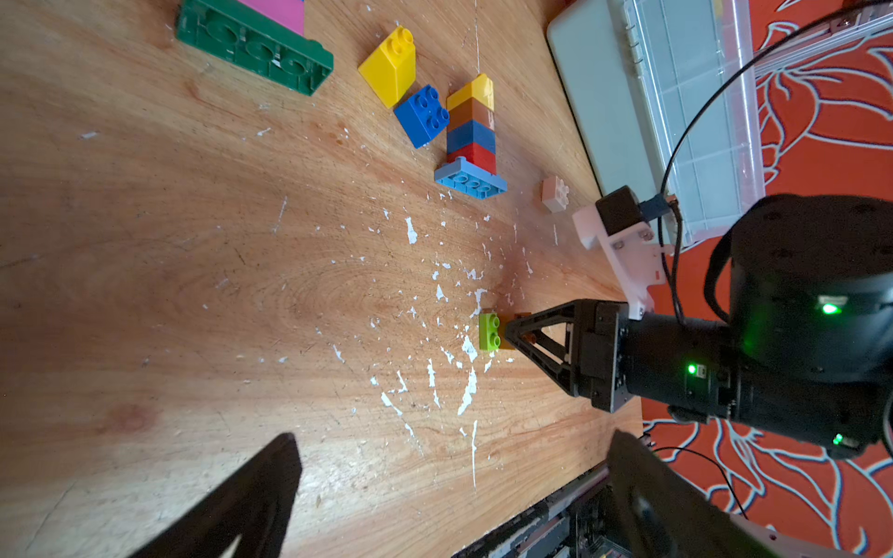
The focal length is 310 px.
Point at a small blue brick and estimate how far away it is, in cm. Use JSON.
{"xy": [423, 117], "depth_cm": 23.8}
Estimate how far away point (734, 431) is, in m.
0.581
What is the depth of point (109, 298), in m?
0.126
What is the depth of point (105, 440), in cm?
12.1
